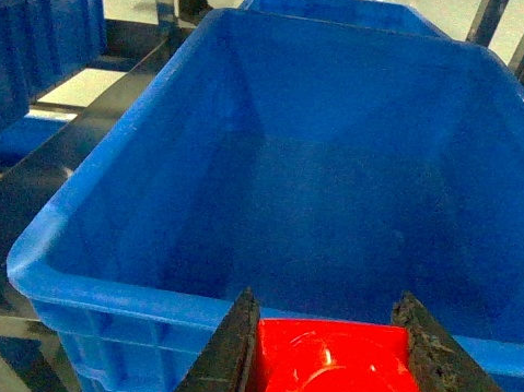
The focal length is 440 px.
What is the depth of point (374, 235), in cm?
48.4
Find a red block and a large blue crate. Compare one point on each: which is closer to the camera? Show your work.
Red block: at (338, 391), depth ≈ 7.0 cm
Large blue crate: at (344, 162), depth ≈ 58.5 cm
Compare the depths: 7.0 < 58.5
Closer to the camera: red block
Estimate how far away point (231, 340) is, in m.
0.08
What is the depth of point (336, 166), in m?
0.58
